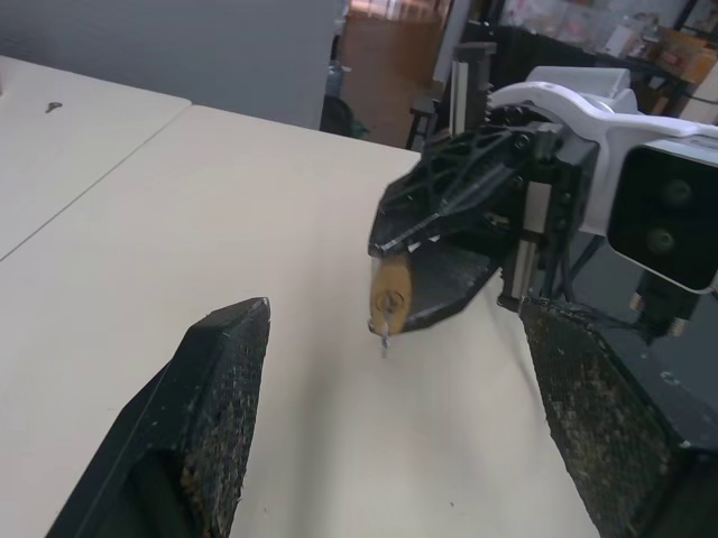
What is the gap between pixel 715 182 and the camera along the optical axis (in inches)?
5.03

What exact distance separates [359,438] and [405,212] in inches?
6.51

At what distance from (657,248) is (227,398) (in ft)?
0.474

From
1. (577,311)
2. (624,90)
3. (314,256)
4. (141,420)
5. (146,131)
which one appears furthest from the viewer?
(146,131)

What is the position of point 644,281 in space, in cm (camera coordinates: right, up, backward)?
(10.7, -0.4, -16.4)

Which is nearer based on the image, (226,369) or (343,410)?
(226,369)

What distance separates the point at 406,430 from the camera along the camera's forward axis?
0.826ft

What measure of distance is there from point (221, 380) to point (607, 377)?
0.060 metres

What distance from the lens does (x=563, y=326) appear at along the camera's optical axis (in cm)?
8.2

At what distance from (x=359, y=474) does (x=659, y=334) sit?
0.152 meters

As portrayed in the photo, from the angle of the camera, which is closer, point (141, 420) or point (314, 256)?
point (141, 420)

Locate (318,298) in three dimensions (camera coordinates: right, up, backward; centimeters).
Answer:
(-3.0, -2.0, -32.3)

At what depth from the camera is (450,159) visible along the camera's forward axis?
0.430 feet

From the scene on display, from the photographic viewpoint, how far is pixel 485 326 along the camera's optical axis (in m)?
0.339

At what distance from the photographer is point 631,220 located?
0.149 metres

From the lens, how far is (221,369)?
69 millimetres

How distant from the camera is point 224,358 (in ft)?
0.233

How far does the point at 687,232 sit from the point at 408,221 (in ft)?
0.304

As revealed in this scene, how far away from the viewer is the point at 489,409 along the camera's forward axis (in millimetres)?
276

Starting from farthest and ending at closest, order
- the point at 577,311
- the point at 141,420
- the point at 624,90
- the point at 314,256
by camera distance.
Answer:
the point at 314,256
the point at 624,90
the point at 577,311
the point at 141,420

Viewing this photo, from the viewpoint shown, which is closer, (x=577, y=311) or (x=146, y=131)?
(x=577, y=311)

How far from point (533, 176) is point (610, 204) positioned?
0.035 m

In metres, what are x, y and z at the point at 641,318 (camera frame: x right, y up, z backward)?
(0.110, -0.019, -0.171)
